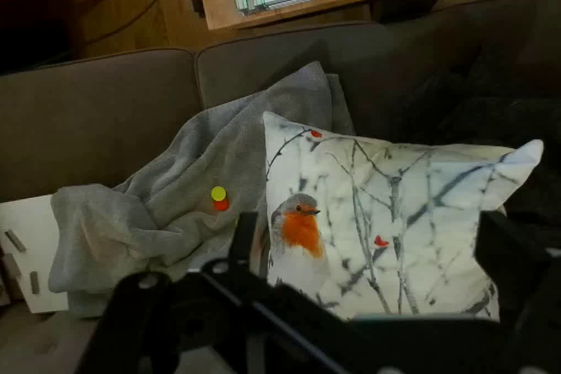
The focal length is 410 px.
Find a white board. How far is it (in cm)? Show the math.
Location: (27, 246)
Opposite edges: (19, 200), (39, 313)
Span in pixels = sqrt((39 - 19)**2 + (313 - 200)**2) = 115 px
Actual span ~ 29.0 cm
Distance from the camera = focal length * actual span / span in pixels = 410 * 29.0 / 115 = 103.4 cm
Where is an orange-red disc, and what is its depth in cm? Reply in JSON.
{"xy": [221, 204], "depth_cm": 88.5}
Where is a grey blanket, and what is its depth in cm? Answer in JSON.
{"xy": [169, 196], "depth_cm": 86.4}
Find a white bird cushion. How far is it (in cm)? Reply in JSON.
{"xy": [374, 213], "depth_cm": 60.6}
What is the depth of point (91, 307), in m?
0.958
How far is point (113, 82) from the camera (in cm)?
91.3
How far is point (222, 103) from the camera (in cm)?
87.1
